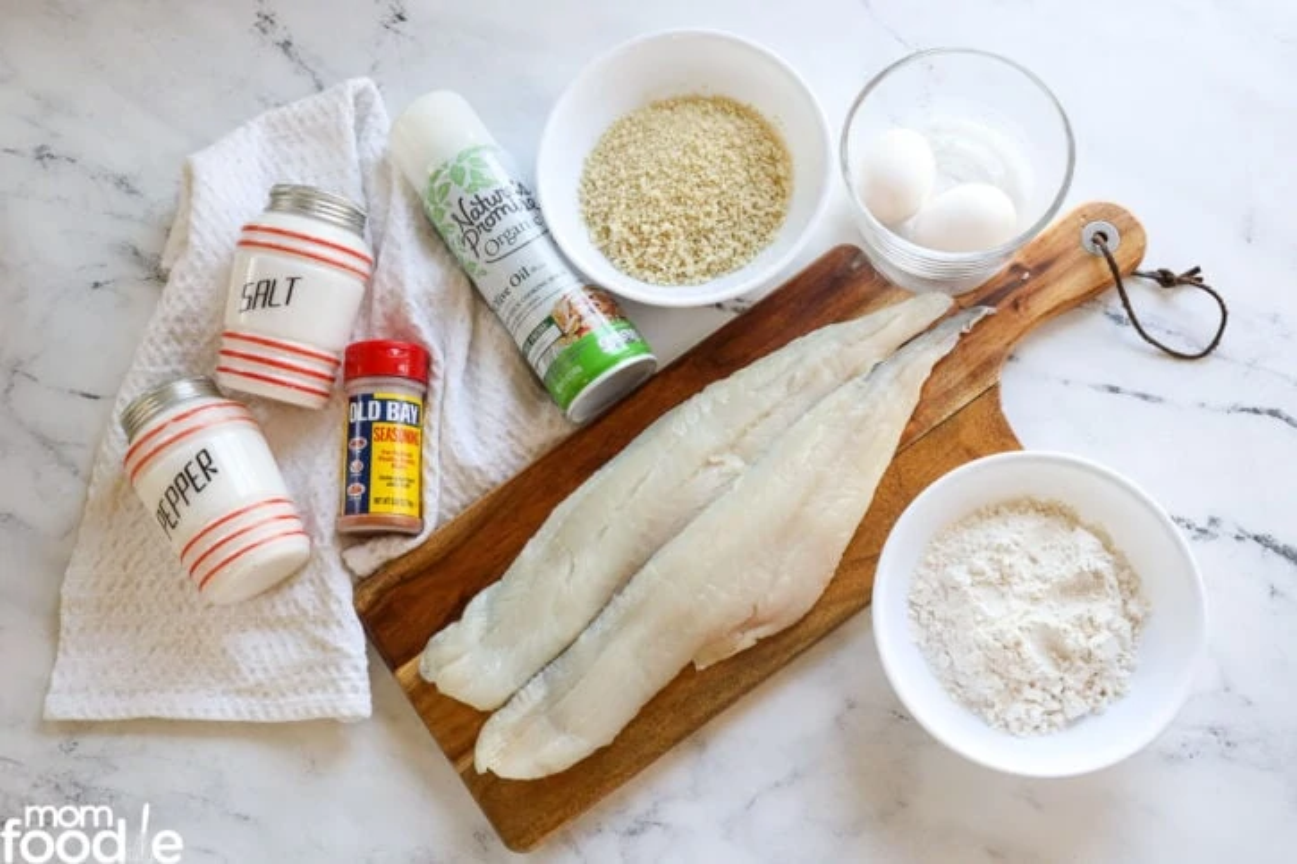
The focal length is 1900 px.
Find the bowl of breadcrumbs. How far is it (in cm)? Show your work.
Position in the image: (684, 167)
Endpoints: (541, 203), (827, 131)
Apparent span = sqrt((827 - 541)^2 + (203 - 131)^2) = 295 px
Physical span ≈ 15.8 cm
Distance = focal length * physical span / apparent span = 1900 * 15.8 / 295 = 101.8 cm
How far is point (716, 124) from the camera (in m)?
1.028
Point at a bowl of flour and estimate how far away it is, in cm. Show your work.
Position in the image: (1038, 614)
Endpoints: (891, 532), (1185, 696)
Apparent span = sqrt((1185 - 891)^2 + (696 - 532)^2) = 337 px
Physical span ≈ 16.8 cm
Distance = focal length * physical span / apparent span = 1900 * 16.8 / 337 = 94.7 cm
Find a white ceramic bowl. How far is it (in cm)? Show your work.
Position in the image: (1127, 535)
Endpoints: (898, 521), (1185, 693)
Apparent span = sqrt((1185 - 898)^2 + (693 - 521)^2) = 335 px
Physical span ≈ 16.6 cm
Distance = focal length * physical span / apparent span = 1900 * 16.6 / 335 = 94.1 cm
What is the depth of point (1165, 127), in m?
1.045
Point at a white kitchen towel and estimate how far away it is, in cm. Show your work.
Position in the image: (308, 612)
Endpoints: (179, 714), (378, 92)
Apparent span = sqrt((378 - 179)^2 + (714 - 92)^2) = 653 px
Physical span ≈ 34.9 cm
Distance = focal length * physical span / apparent span = 1900 * 34.9 / 653 = 101.5 cm
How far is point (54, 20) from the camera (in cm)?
107.2
